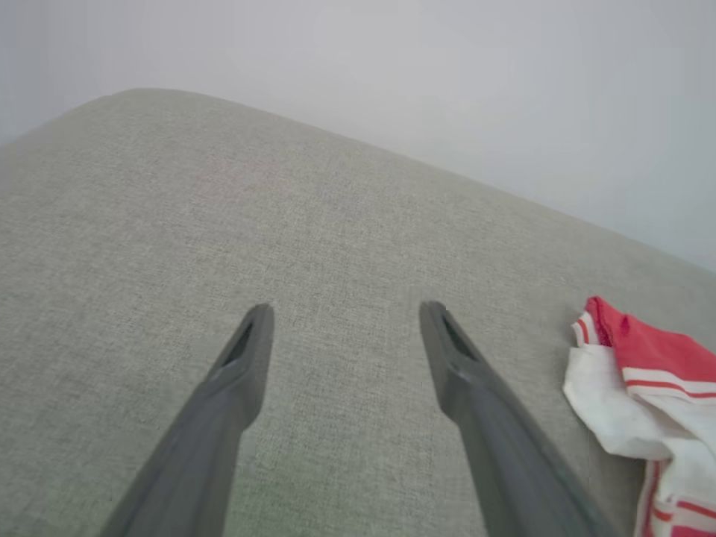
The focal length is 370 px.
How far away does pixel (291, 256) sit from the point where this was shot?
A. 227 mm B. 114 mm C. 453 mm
A

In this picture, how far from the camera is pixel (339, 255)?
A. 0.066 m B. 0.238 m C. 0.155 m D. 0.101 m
B

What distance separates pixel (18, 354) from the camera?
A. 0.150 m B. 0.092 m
A

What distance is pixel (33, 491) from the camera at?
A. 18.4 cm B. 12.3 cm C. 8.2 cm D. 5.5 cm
B

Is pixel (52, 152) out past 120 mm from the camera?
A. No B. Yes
B

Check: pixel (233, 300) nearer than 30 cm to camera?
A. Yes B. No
A

